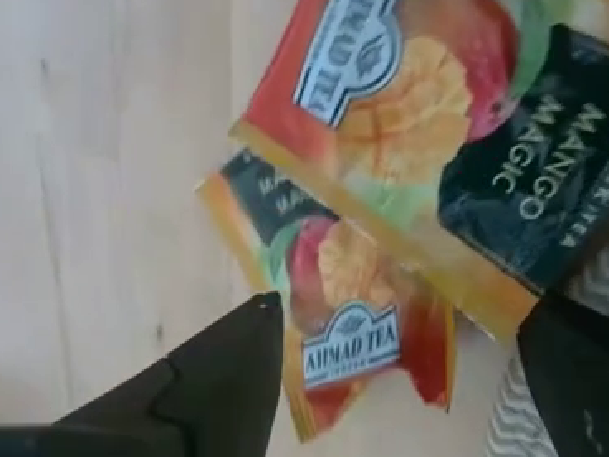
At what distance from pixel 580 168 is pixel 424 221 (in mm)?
29

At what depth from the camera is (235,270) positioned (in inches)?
6.32

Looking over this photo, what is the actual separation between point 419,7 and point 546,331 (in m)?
0.060

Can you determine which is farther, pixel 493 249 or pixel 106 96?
pixel 106 96

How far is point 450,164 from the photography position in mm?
94

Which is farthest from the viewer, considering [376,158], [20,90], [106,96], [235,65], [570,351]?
[20,90]

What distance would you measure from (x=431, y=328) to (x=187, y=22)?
101mm

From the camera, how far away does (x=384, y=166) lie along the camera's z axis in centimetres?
10.2

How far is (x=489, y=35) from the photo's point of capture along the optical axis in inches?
3.39

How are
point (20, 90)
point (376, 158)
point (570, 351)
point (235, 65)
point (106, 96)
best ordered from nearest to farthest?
point (570, 351), point (376, 158), point (235, 65), point (106, 96), point (20, 90)

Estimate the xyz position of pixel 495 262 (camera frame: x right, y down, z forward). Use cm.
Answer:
(3.4, 0.6, 9.4)

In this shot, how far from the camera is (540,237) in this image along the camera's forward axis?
0.088 meters

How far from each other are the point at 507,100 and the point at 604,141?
0.017m

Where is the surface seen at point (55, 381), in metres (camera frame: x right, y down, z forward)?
(-0.110, 0.068, 0.249)

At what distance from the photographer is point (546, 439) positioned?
107 millimetres

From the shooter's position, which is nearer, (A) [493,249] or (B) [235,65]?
(A) [493,249]

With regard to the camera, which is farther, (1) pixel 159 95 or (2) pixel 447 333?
(1) pixel 159 95

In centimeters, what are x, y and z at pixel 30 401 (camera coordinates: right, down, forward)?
(-13.1, 8.3, 27.0)

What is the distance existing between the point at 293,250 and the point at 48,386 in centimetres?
18.4

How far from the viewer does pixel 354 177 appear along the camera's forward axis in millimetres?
106

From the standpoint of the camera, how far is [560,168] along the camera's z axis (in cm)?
8.4

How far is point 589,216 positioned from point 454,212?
2.3cm

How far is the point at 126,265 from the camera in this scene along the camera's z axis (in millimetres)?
192
